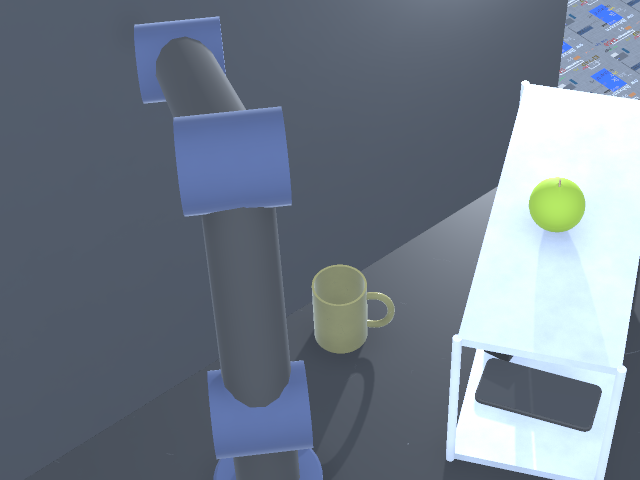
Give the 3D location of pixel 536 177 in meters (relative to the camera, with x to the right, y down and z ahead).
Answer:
(0.271, -0.078, 1.688)

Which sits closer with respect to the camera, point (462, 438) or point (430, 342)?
point (462, 438)

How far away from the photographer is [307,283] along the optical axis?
2.417 meters

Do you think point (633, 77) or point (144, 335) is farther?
point (633, 77)

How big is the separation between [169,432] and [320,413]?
195 millimetres

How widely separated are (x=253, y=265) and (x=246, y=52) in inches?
25.45

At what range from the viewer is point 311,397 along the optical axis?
5.775ft

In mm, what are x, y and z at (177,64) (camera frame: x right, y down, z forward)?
(-170, -209, 1609)

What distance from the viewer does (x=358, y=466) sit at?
168.4 cm

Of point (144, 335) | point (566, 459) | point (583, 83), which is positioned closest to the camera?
point (566, 459)

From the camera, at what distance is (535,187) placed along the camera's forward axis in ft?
5.280

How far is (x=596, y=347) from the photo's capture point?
1.500m

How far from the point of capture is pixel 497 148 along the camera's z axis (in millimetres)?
2566

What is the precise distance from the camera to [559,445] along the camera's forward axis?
1.681 meters

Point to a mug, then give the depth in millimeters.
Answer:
[347, 319], 1759 millimeters

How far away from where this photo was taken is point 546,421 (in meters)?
1.704

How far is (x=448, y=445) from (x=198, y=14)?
26.90 inches

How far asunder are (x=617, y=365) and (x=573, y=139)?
0.367 m
